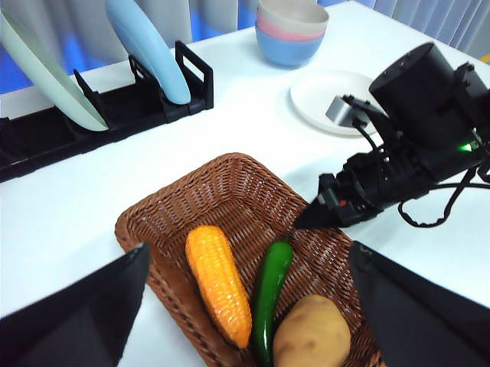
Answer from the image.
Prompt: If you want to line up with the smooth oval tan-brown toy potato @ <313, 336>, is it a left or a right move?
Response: Right.

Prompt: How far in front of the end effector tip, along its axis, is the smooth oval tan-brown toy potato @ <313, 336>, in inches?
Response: 4.9 in.

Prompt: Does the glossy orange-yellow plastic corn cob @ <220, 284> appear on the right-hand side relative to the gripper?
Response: No.

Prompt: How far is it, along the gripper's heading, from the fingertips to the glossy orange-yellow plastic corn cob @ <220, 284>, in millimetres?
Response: 176 mm.

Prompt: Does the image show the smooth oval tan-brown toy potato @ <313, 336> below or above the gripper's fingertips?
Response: Below.

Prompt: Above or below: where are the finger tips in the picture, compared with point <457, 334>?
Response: Above.

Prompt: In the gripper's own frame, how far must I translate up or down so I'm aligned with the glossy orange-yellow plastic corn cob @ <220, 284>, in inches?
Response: Down 5.7 in.

